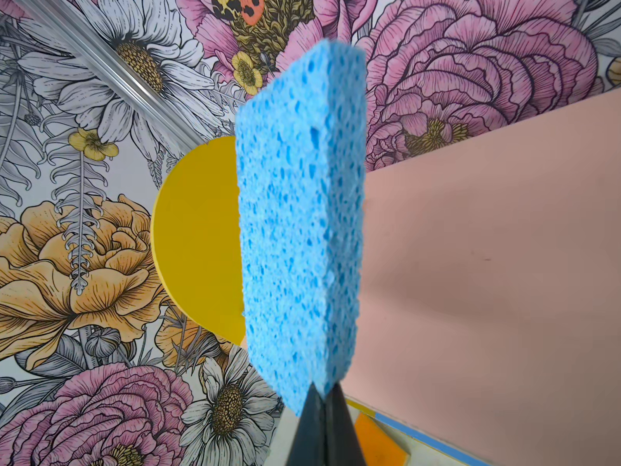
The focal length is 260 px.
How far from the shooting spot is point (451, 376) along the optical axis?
11.8 cm

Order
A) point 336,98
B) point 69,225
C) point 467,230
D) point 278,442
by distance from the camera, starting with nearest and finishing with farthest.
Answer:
point 336,98
point 467,230
point 69,225
point 278,442

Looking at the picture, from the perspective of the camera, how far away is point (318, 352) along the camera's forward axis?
0.080 meters

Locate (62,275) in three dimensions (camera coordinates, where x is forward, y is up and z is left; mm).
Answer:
(483, -71, 438)

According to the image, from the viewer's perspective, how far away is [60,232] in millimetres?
490

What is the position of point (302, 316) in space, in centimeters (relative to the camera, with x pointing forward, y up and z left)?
(8.7, -2.7, 0.3)

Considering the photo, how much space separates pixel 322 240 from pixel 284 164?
3.0 cm

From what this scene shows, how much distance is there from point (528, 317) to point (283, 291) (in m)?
0.112

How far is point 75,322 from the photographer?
19.09 inches

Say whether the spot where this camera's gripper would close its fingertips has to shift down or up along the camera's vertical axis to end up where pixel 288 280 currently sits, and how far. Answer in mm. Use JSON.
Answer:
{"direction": "up", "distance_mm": 39}

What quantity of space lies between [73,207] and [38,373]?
0.883 ft

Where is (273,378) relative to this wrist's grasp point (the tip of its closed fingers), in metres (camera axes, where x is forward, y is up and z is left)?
(0.019, -0.003, 0.020)

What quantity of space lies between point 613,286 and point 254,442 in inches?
31.53

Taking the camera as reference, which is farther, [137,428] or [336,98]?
[137,428]

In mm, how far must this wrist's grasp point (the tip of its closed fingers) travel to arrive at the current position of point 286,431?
683

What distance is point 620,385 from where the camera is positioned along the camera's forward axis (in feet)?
0.269

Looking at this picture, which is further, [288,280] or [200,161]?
[200,161]

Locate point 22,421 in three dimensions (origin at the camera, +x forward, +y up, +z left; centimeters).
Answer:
(42.7, -28.3, 46.2)

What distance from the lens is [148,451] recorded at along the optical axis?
1.724 feet

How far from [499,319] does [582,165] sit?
9.4 centimetres

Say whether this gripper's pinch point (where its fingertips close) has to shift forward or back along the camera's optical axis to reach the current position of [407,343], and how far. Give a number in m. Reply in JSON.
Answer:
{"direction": "forward", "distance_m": 0.051}

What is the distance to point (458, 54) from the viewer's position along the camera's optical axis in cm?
31.8

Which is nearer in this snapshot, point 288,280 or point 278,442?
point 288,280

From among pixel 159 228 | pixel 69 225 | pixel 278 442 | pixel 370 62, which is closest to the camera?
pixel 159 228

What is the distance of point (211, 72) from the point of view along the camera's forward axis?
0.499 metres

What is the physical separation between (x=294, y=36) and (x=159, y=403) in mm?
686

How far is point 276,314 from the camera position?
4.05 inches
